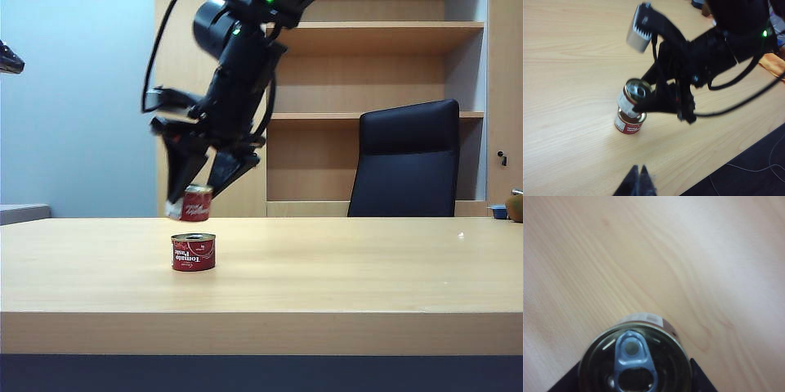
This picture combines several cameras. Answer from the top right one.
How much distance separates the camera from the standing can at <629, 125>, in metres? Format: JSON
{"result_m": 0.33}
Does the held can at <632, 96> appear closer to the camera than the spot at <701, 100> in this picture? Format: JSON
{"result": true}
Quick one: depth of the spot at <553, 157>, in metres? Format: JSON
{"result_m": 0.28}
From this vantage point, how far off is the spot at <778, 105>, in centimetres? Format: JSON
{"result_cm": 64}
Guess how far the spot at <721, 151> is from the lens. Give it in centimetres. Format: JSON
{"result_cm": 41}
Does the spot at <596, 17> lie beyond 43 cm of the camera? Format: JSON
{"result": true}
